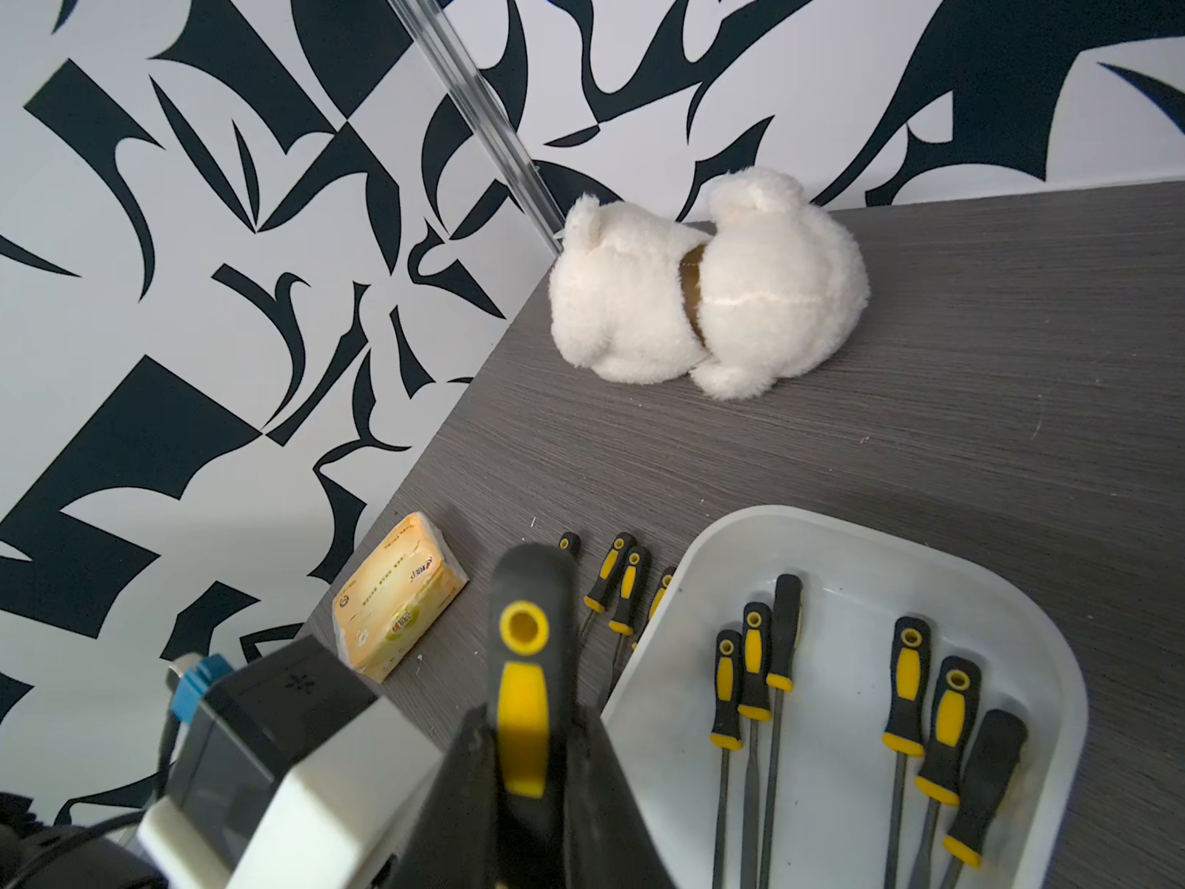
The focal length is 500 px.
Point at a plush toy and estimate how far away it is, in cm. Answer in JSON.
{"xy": [737, 307], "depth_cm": 34.1}
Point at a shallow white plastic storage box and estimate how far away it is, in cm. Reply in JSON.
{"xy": [875, 578], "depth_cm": 26.2}
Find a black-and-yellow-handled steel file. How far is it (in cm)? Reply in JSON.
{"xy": [959, 677], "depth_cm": 23.6}
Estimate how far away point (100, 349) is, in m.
0.494
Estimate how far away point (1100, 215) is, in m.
0.327
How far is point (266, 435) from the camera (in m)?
0.603
